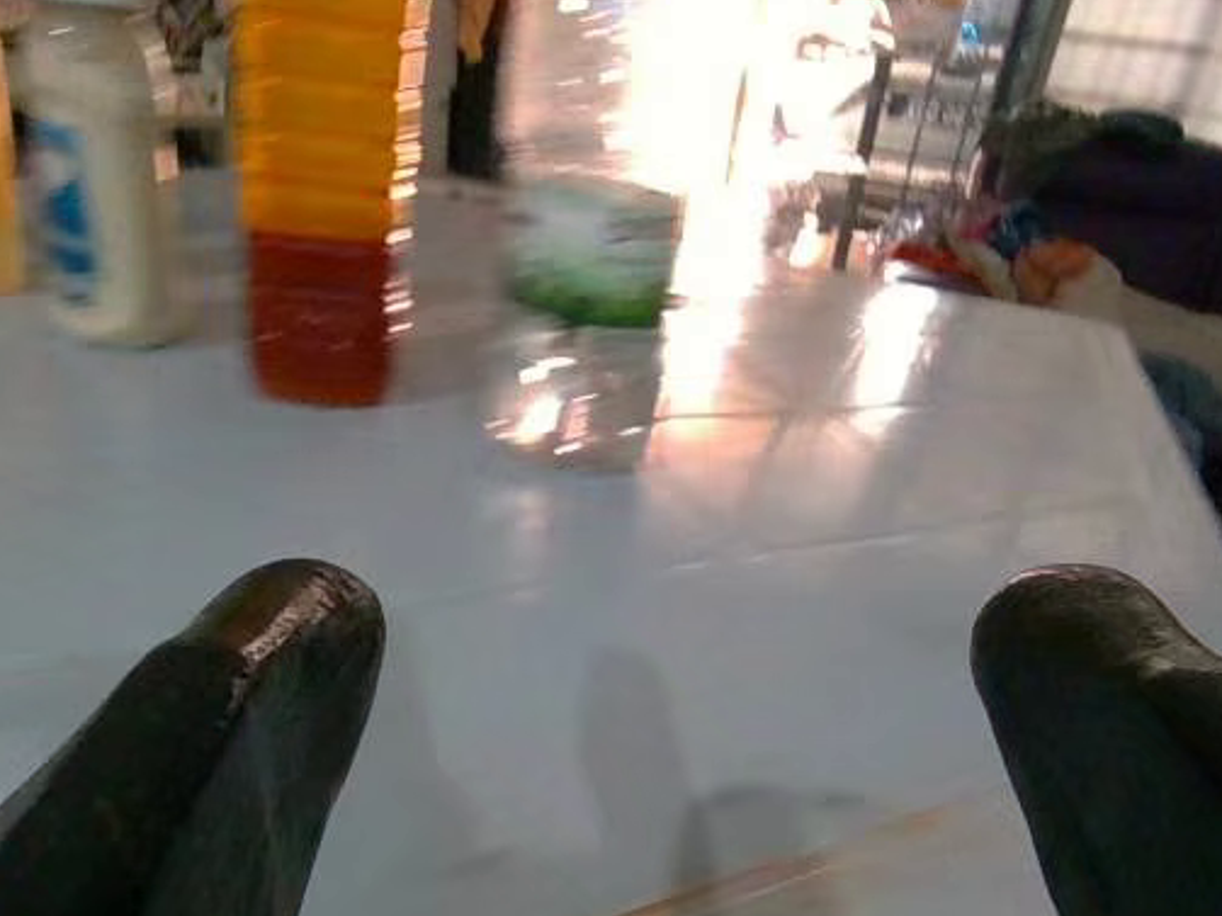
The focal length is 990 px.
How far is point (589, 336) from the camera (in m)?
0.311
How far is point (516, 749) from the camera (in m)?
0.199
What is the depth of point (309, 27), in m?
0.298
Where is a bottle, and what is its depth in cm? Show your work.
Position in the image: (93, 57)
Edges: (37, 170), (174, 157)
Apparent size = sqrt((174 - 37)^2 + (170 - 157)^2) = 138 px
Physical size: about 4.8 cm
Distance = focal length * physical size / apparent size = 990 * 4.8 / 138 = 34.4 cm
